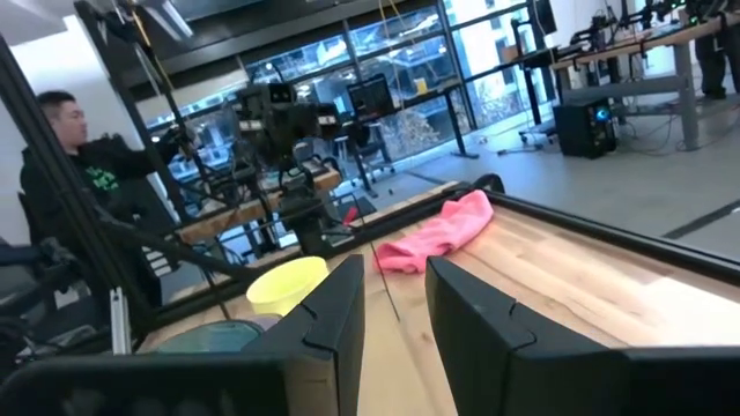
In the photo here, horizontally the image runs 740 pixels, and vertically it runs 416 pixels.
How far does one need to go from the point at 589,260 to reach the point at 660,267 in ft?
0.25

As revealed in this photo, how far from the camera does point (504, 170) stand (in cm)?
372.0

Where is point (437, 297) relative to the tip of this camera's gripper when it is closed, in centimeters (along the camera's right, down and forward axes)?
(0.7, 0.5, -1.2)

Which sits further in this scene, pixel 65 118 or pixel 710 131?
pixel 710 131

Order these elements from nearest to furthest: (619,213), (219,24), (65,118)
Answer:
(65,118)
(619,213)
(219,24)

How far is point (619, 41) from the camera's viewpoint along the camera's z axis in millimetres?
3053

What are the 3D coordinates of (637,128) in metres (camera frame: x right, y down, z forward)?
(2.522, -0.732, 3.488)

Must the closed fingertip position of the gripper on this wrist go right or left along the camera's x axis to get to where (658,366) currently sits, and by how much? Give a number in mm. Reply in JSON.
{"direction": "right", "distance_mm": 18}

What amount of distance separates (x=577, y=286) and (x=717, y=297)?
0.398 ft

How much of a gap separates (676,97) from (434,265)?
12.975 ft

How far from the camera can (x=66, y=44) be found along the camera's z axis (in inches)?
130.29

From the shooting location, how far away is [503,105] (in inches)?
182.56

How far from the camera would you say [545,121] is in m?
4.32

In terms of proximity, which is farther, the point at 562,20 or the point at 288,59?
the point at 288,59

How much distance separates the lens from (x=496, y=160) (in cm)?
412.1

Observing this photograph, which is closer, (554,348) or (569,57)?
(554,348)

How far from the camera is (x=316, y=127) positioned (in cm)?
61.1

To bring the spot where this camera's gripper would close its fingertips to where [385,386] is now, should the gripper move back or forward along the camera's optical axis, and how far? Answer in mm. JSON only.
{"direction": "forward", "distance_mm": 282}

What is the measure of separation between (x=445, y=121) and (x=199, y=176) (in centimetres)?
322.9

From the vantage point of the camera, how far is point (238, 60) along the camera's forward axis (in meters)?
4.18

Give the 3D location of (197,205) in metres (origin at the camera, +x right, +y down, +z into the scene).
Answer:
(-0.949, -0.010, 2.074)

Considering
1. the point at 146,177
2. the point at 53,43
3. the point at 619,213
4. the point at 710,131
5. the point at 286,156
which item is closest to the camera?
the point at 286,156

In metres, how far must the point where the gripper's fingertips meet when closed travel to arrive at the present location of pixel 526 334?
0.05

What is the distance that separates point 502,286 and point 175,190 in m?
2.00

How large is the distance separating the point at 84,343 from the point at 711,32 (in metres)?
3.66

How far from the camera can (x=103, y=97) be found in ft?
11.18

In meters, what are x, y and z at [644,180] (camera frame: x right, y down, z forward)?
(1.902, -0.179, 2.566)
